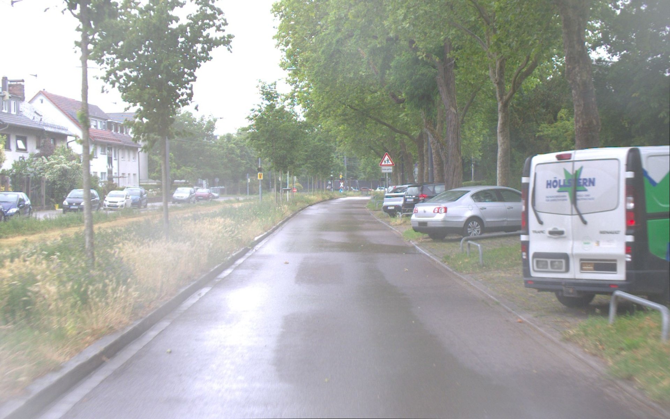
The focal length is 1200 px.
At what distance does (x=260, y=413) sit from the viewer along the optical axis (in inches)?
322

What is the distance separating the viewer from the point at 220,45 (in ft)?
73.1

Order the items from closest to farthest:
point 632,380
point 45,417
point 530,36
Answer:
point 45,417, point 632,380, point 530,36

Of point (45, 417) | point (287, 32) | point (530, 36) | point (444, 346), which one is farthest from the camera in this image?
point (287, 32)

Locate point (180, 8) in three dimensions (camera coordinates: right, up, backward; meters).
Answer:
(-2.64, 3.38, -20.70)

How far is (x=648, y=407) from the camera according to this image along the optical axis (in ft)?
28.1

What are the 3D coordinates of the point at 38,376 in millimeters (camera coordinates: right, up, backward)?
(-2101, -1214, -8533)

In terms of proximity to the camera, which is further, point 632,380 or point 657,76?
point 657,76

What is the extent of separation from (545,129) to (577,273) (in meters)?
41.5

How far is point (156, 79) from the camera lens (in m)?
21.3

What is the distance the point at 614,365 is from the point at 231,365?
3.32 metres

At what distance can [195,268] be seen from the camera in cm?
1786

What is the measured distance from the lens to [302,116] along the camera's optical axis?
237 feet

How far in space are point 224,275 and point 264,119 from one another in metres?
46.1

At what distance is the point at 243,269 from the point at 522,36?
1370 cm

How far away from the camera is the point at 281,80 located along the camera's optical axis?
64852 mm

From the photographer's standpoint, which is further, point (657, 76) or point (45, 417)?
point (657, 76)

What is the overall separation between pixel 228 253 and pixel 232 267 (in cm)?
261

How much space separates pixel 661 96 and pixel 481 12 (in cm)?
1052

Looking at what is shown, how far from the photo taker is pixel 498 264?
2209cm

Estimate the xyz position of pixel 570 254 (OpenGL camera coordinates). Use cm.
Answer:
(277, -56, -1395)

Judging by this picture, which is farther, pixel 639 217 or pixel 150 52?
pixel 150 52

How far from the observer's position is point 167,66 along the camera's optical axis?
2110 cm
